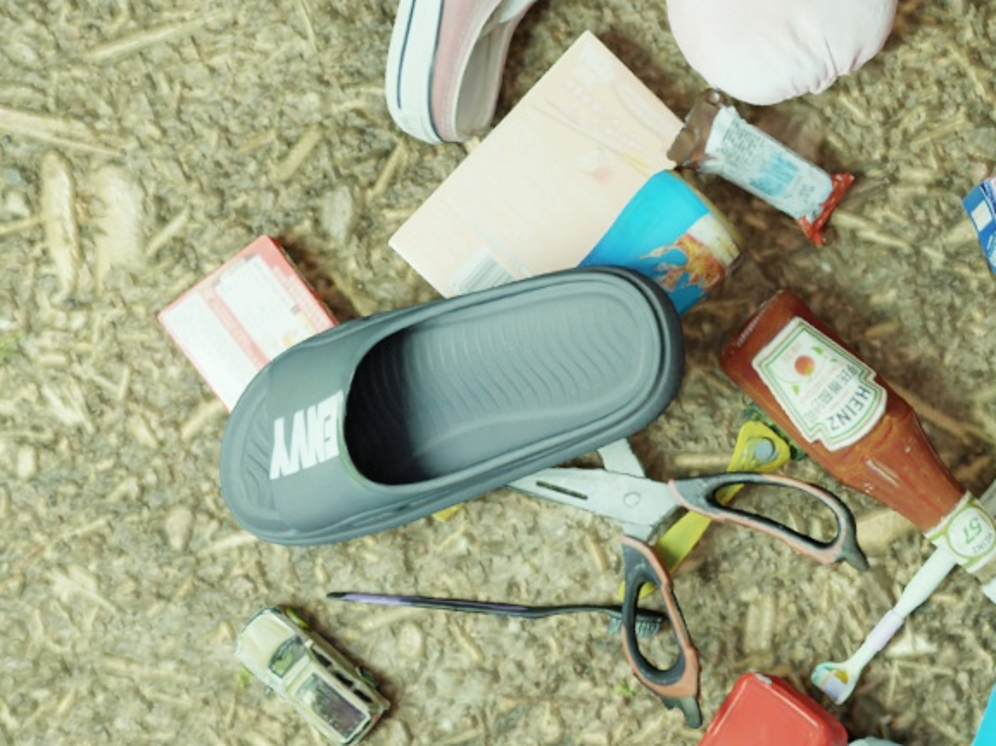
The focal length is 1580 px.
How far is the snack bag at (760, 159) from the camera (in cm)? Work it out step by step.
Edge pixels: (685, 118), (839, 204)
Physical span parallel to the image plane ≈ 9.4 cm
Span in the image = √((839 − 685)² + (204 − 118)²) = 176 px
Depth = focal length × physical span / span in the image = 1580 × 9.4 / 176 = 84.4 cm
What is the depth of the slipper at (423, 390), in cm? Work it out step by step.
Edge pixels: (218, 466), (684, 340)
Physical span parallel to the image plane ≈ 23.7 cm
Span in the image = √((684 − 218)² + (466 − 340)²) = 483 px
Depth = focal length × physical span / span in the image = 1580 × 23.7 / 483 = 77.5 cm
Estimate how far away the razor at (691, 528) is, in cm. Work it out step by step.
Edge pixels: (655, 547), (777, 430)
Physical span parallel to the image plane ≈ 9.4 cm
Span in the image = √((777 − 655)² + (547 − 430)²) = 169 px
Depth = focal length × physical span / span in the image = 1580 × 9.4 / 169 = 87.9 cm
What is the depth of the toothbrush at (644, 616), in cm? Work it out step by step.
Edge pixels: (330, 592), (661, 629)
Physical span parallel to the image plane ≈ 18.6 cm
Span in the image = √((661 − 330)² + (629 − 592)²) = 333 px
Depth = focal length × physical span / span in the image = 1580 × 18.6 / 333 = 88.3 cm
